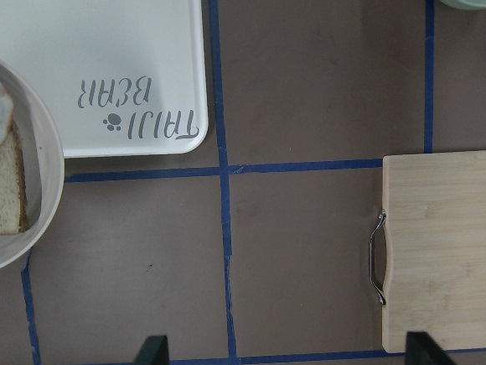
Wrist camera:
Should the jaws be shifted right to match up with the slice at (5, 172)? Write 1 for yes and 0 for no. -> 0
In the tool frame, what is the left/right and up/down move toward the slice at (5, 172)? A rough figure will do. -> 0.24 m left, 0.07 m up.
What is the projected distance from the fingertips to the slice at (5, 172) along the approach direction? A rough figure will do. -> 0.20 m forward.
